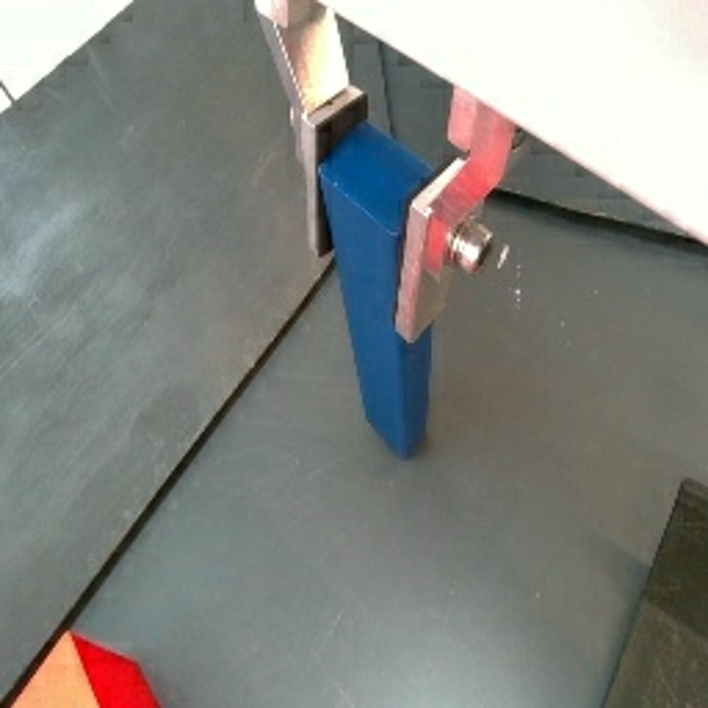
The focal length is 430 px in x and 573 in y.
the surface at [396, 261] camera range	140 millimetres
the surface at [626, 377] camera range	225 millimetres
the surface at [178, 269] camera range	306 millimetres
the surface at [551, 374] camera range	240 millimetres
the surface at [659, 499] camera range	193 millimetres
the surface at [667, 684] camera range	159 millimetres
